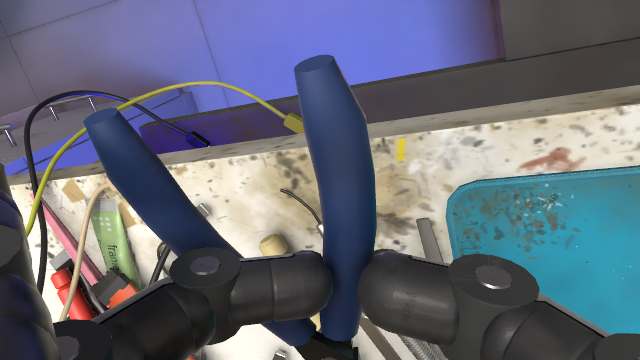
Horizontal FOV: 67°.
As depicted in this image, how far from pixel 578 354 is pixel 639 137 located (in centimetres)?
12.3

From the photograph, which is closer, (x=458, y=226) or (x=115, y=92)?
(x=458, y=226)

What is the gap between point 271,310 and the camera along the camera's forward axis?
0.11 m

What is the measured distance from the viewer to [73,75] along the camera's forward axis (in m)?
1.27

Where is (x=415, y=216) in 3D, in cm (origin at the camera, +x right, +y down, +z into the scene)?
(4.4, 1.7, 22.4)

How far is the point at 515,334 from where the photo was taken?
9.5 cm

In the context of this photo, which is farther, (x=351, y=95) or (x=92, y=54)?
(x=92, y=54)

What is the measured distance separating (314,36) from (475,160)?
0.85 metres

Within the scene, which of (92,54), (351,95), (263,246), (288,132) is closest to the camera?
(351,95)

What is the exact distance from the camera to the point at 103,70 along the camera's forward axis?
122.8 cm

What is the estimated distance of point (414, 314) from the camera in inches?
4.18

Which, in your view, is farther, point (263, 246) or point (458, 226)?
point (263, 246)

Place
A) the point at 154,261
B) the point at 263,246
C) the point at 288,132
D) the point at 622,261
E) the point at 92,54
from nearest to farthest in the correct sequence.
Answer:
the point at 622,261 < the point at 263,246 < the point at 154,261 < the point at 288,132 < the point at 92,54

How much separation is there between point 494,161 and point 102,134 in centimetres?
15.5

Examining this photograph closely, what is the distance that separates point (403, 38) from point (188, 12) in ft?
1.59

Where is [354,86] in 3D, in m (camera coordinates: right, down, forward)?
(0.024, -0.064, 0.332)

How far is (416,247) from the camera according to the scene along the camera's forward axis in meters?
0.23

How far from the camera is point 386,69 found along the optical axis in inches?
38.35

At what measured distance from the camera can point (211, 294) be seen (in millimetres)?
104

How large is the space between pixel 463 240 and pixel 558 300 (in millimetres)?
49

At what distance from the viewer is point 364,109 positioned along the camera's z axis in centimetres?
32.9

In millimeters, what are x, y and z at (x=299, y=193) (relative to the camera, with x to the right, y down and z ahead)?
(-10, 7, 242)

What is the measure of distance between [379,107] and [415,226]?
4.75 inches
